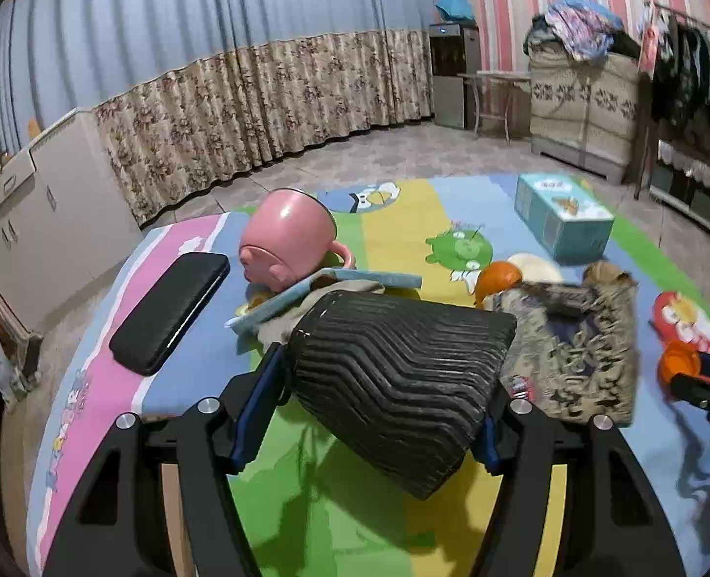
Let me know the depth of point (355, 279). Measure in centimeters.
19.4 cm
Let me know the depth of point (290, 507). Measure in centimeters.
13.3 cm
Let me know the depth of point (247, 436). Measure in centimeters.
7.2 cm
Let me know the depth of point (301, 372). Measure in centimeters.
10.3 cm
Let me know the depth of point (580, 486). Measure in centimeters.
4.8 cm
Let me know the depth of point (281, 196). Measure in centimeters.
25.0 cm
